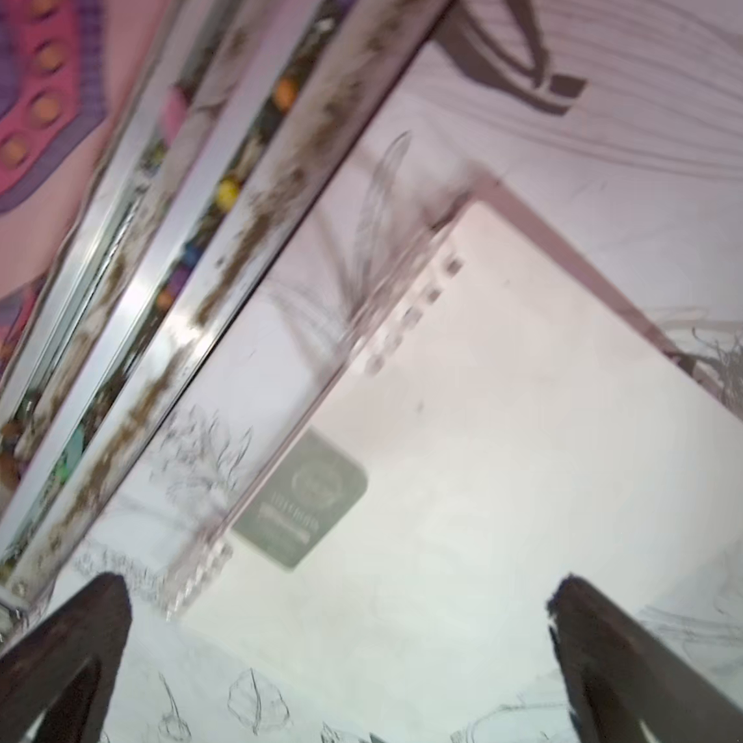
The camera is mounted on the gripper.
Operator: Sharing only one half of the picture, left or right, which half would mostly show the leaf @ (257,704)?
Robot: left
Operator: Relative to the leaf, is steering to the right a move away from or toward it?
Robot: away from
